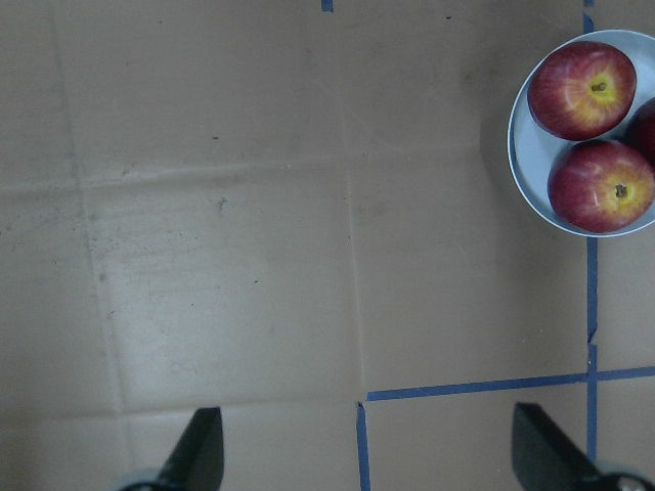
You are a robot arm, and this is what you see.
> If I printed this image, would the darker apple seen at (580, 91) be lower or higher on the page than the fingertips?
Higher.
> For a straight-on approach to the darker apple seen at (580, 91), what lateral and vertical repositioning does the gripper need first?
Right: 0.181 meters; up: 0.156 meters.
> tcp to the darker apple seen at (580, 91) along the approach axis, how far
0.227 meters.
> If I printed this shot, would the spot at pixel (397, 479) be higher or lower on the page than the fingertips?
Lower.
